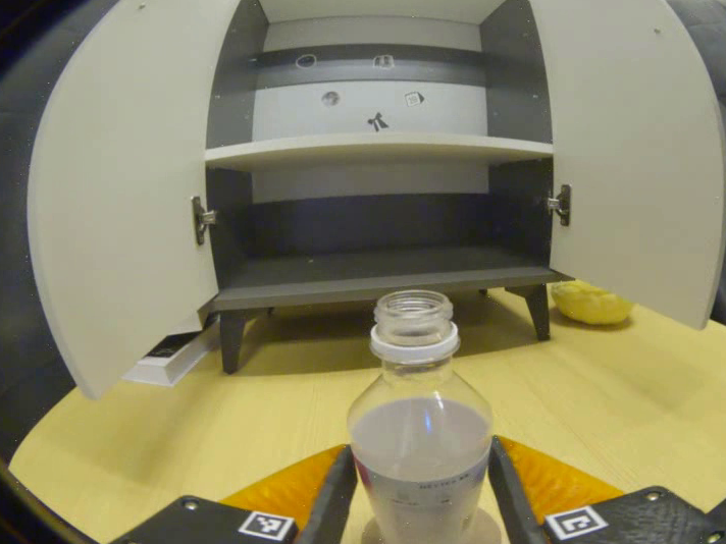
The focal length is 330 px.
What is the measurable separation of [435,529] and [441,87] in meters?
0.79

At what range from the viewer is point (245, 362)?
1.435 feet

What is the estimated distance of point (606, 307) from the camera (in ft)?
1.30

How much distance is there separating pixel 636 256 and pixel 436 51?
65.5 centimetres

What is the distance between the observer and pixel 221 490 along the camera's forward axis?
20.7 centimetres

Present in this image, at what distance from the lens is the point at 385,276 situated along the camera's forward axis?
1.400 ft

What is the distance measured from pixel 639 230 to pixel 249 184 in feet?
2.02

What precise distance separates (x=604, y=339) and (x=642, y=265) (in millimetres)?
212

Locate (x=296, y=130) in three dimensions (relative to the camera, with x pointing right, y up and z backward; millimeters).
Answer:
(-149, 334, -617)

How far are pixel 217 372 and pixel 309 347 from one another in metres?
0.14

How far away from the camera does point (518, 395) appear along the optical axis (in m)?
0.31

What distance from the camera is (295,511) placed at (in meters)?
0.08

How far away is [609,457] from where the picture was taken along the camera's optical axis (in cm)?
18.2

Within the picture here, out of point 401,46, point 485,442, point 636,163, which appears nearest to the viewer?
point 485,442

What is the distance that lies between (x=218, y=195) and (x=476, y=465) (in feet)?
1.50

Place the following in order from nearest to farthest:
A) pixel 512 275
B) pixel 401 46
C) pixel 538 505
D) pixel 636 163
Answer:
pixel 538 505
pixel 636 163
pixel 512 275
pixel 401 46

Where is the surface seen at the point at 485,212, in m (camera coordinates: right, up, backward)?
(0.256, 0.146, -0.643)

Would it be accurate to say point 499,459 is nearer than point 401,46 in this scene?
Yes

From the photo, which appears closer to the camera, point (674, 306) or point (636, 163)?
point (674, 306)

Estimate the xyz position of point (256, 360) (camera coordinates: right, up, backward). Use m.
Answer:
(-0.158, -0.142, -0.442)

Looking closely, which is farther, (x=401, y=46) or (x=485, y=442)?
(x=401, y=46)

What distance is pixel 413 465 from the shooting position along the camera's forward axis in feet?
0.31

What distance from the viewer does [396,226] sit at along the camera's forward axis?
2.111 ft
